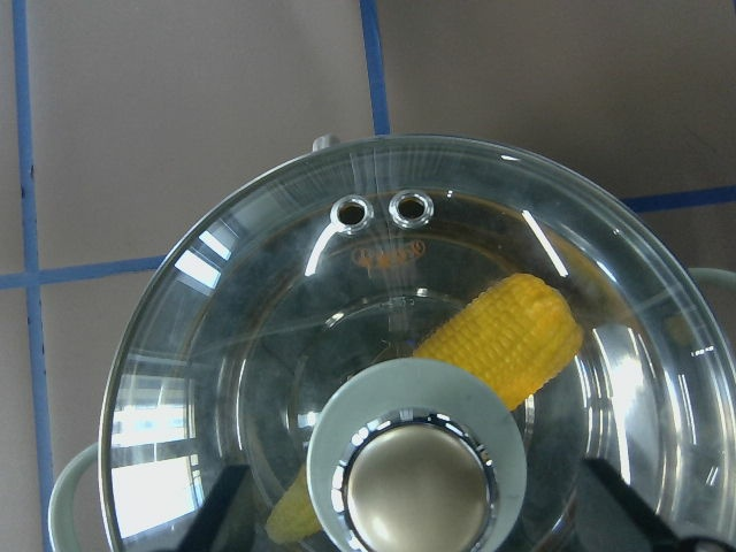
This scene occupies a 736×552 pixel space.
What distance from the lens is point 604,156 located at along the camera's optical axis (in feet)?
1.11

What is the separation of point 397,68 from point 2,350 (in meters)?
0.32

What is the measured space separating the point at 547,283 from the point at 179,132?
0.26 m

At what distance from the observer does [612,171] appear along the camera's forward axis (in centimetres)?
33.7

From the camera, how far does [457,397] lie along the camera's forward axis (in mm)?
166

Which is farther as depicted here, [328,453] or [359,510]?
[328,453]

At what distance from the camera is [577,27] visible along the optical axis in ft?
1.13

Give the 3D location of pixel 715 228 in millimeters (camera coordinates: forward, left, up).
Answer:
(330, -212, 28)

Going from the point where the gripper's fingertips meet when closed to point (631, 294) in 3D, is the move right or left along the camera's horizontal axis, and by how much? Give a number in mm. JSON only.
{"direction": "right", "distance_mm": 92}

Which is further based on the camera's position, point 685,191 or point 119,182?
point 119,182

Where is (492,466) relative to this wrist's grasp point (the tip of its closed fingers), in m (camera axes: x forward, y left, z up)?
(0.002, -0.025, 0.001)

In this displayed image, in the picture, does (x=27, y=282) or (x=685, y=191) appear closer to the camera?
(x=685, y=191)

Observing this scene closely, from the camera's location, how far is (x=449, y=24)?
1.150 ft

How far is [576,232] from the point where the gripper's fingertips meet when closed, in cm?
11.7

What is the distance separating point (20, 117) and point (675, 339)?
0.42 m

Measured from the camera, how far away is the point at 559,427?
0.28m

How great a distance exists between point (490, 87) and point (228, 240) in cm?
21.3

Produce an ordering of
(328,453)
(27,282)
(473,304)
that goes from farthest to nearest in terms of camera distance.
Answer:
1. (27,282)
2. (473,304)
3. (328,453)

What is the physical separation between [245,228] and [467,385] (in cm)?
11.4

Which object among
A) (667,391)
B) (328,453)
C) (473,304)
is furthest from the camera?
(473,304)

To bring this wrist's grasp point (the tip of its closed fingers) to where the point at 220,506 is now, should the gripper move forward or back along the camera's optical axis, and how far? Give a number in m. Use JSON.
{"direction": "back", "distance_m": 0.039}

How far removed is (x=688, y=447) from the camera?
20.6 centimetres

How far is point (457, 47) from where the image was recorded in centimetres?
34.9

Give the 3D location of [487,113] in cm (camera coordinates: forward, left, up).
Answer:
(34.4, -7.3, 10.3)

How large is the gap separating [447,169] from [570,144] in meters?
0.16

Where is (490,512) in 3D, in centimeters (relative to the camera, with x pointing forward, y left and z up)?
(14.4, -3.1, -6.5)

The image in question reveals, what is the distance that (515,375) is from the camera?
0.24 metres
